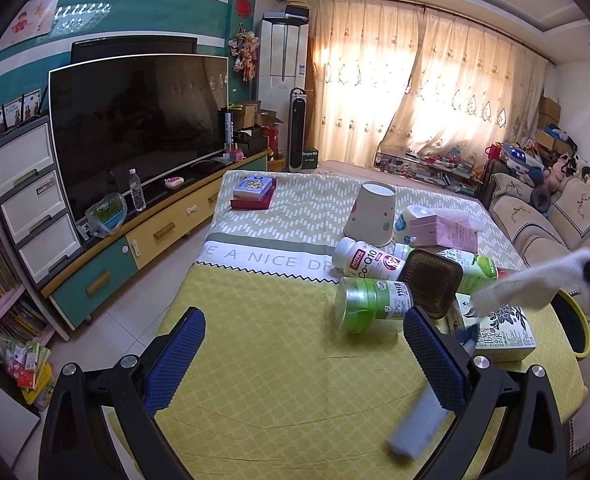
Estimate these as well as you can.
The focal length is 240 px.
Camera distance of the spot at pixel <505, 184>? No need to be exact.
It's roughly 1558 millimeters from the lens.

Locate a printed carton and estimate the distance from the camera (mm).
<497, 331>, 183 millimeters

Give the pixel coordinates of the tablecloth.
<271, 378>

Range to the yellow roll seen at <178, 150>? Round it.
The camera can't see the yellow roll from here.

